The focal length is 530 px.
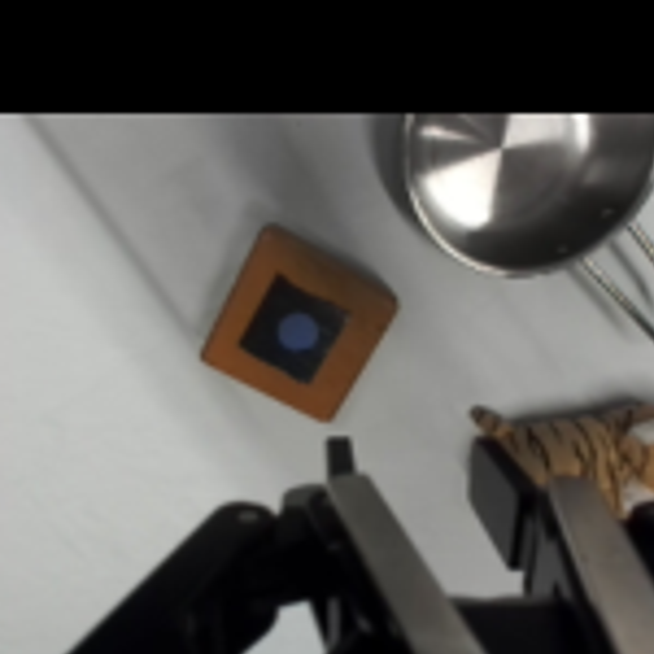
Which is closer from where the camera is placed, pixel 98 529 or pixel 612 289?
pixel 612 289

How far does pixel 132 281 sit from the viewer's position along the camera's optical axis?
1.104ft

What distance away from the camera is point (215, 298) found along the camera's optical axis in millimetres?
340

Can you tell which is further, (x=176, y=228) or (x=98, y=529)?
(x=98, y=529)

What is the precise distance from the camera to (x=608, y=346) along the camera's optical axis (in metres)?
0.353

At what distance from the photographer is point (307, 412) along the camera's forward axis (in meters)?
0.319

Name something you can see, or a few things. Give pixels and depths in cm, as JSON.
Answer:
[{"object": "white worktop", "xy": [19, 359], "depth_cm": 34.5}]

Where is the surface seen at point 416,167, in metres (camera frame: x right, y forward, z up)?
(0.051, 0.319, 0.090)

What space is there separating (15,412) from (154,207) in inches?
6.79

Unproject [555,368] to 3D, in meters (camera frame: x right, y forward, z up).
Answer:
(0.152, 0.355, -0.028)

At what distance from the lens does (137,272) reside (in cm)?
33.5

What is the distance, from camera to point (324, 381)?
0.315m

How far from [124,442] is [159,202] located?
0.164 meters

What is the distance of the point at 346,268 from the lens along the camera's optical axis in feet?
1.017

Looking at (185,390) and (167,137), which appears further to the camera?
(185,390)

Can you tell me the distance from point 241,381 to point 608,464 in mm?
228

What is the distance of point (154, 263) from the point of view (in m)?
0.335

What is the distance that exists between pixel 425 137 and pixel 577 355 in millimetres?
171
